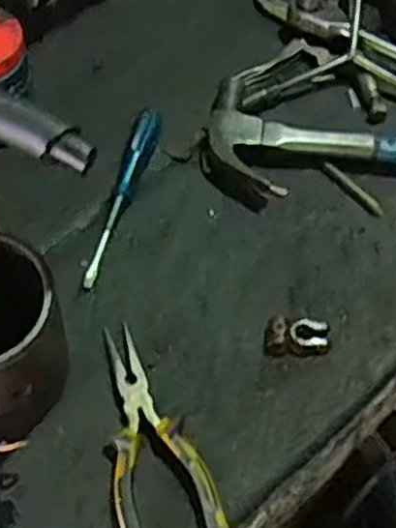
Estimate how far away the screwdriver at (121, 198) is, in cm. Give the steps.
Edge pixels: (152, 108), (92, 288)
Actual span parallel to the image plane ≈ 17.6 cm
Span in the image = √((152 - 92)² + (288 - 108)²) = 190 px
Focal length ≈ 750 px
Depth = focal length · actual span / span in the image = 750 · 17.6 / 190 = 69.5 cm
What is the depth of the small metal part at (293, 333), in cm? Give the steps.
Edge pixels: (263, 336), (329, 336)
Actual span parallel to the image plane ≈ 5.5 cm
Span in the image = 329 - 263 = 66 px
Depth = focal length · actual span / span in the image = 750 · 5.5 / 66 = 62.5 cm
